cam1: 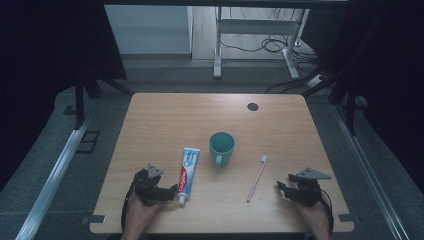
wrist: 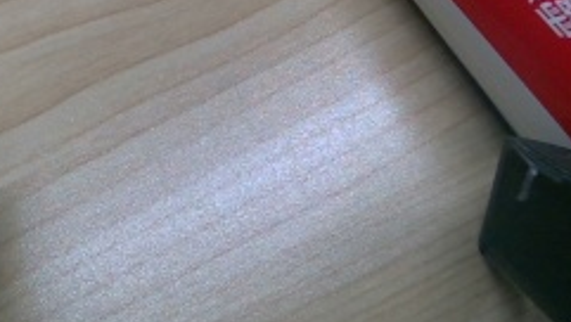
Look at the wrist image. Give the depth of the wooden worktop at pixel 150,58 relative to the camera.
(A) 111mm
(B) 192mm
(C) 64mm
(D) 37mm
A
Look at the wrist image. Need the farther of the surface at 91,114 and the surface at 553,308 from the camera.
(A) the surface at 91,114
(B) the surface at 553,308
A
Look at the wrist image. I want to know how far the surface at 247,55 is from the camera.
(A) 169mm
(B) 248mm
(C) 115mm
C
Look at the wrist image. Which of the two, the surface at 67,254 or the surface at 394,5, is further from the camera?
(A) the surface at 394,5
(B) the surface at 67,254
A
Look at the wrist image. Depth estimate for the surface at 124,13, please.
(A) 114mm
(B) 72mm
A
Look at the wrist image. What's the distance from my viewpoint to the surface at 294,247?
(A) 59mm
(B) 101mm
B
